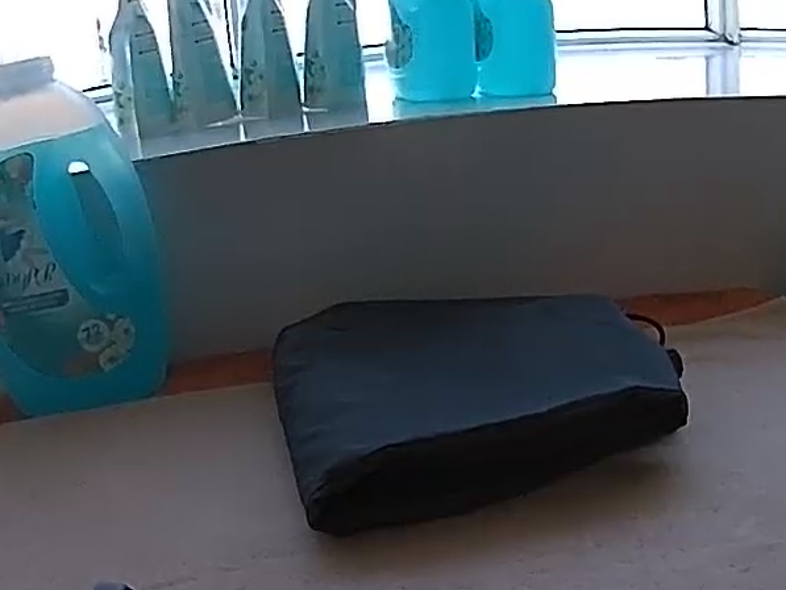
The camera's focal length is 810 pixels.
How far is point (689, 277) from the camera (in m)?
0.79
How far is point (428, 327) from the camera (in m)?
0.63
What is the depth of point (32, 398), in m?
0.60
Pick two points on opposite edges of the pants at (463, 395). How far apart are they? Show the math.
True size ≈ 27.3 cm
Edges: (283, 434), (676, 351)
Apparent size = √((676 − 283)² + (434 − 351)²) = 402 px
